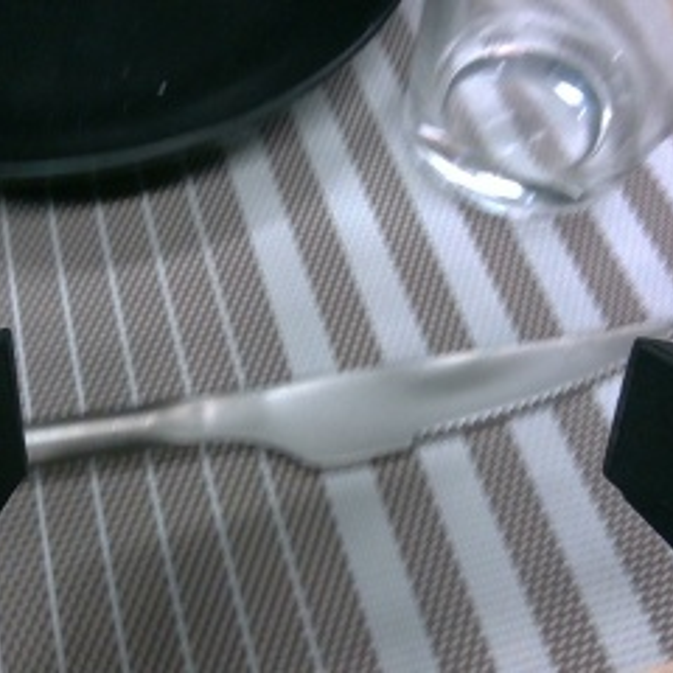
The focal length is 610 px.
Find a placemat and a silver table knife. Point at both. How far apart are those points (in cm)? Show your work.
Placemat: at (461, 556), depth ~ 13.3 cm
Silver table knife: at (337, 419), depth ~ 14.0 cm
Offset in the image plane ~ 3.9 cm
Depth offset = 14.0 - 13.3 = 0.7 cm
Distance = sqrt(offset in the image plane**2 + depth offset**2) = sqrt(3.9**2 + 0.7**2) = 4.0 cm
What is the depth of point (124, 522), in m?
0.137
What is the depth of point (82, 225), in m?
0.166
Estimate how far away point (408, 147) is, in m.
0.174
